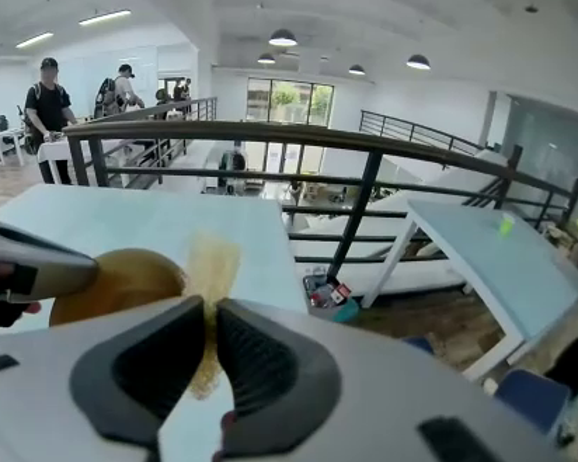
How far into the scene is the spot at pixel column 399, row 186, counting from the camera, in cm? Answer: 115.5 centimetres
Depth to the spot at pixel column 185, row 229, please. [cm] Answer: 57.6 centimetres
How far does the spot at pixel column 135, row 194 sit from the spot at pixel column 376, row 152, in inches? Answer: 43.1 inches
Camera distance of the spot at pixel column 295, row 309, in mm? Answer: 455 millimetres
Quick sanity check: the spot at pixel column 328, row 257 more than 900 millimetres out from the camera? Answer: yes
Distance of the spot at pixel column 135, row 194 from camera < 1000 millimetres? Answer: yes
